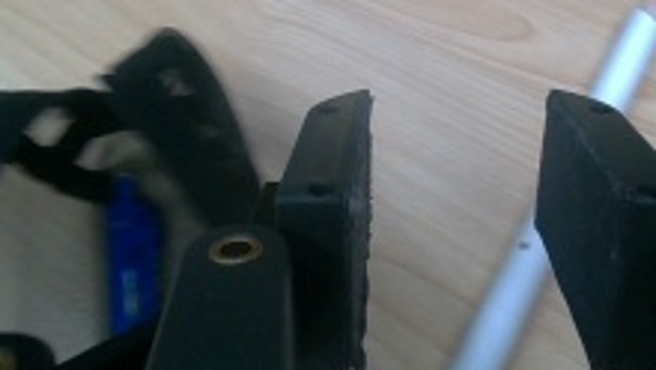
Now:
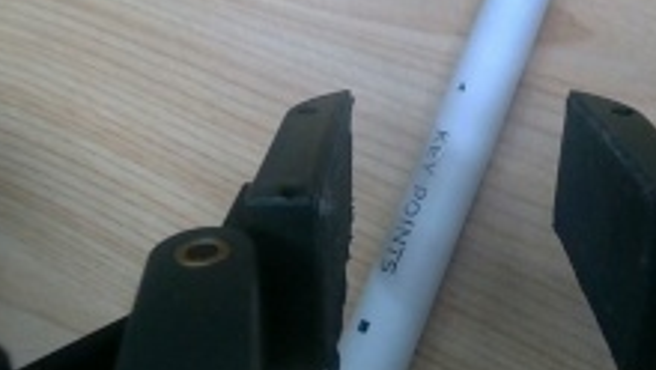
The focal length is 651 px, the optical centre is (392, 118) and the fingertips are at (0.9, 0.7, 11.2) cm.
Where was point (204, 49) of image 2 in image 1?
[420, 79]
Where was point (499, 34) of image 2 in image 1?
[610, 88]
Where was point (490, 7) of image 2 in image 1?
[605, 71]
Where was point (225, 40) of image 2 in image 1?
[435, 75]
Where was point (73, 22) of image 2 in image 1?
[334, 53]
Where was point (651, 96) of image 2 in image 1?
out of view
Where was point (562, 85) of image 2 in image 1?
[649, 124]
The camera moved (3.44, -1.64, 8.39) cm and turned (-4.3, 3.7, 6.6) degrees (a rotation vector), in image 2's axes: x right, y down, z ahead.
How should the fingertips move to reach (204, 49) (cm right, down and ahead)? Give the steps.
Match in image 1: (420, 79)
Lens distortion: small
Corrected for the turn = (420, 79) rotated by (4.3, -3.7, -6.6) degrees = (371, 29)
Shift in x = 371 − 204 = 167 px
Pixels from centre = 371 − 392 = -21 px
Depth = (focal length × move right − pixels from centre × move ahead) ÷ shift = (651 × 3.44 − (-21) × 8.39) ÷ 167 = (2239.44 − (-176.19)) ÷ 167 = 2415.63 ÷ 167 = 14.5 cm
Right of the camera = (x − centre x) × depth ÷ focal length = (204 − 392) × 14.5 ÷ 651 = -4.2 cm
Down from the camera = (y − centre y) × depth ÷ focal length = (49 − 118) × 14.5 ÷ 651 = -1.5 cm
Offset = (right, down, depth) − fingertips = (-4.2, -1.5, 14.5) − (0.9, 0.7, 11.2) = (-5.1, -2.2, 3.3) cm
Is that point where the fingertips would close? no
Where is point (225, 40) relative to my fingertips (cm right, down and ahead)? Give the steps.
Match in image 1: (435, 75)
Lens distortion: small
Corrected for the turn = (435, 75) rotated by (4.3, -3.7, -6.6) degrees = (385, 24)
Shift in x = 385 − 225 = 160 px
Pixels from centre = 385 − 392 = -7 px
Depth = (focal length × move right − pixels from centre × move ahead) ÷ shift = (651 × 3.44 − (-7) × 8.39) ÷ 160 = (2239.44 − (-58.73)) ÷ 160 = 2298.17 ÷ 160 = 14.4 cm
Right of the camera = (x − centre x) × depth ÷ focal length = (225 − 392) × 14.4 ÷ 651 = -3.7 cm
Down from the camera = (y − centre y) × depth ÷ focal length = (40 − 118) × 14.4 ÷ 651 = -1.7 cm
Offset = (right, down, depth) − fingertips = (-3.7, -1.7, 14.4) − (0.9, 0.7, 11.2) = (-4.6, -2.4, 3.2) cm
Is that point where the fingertips would close? no
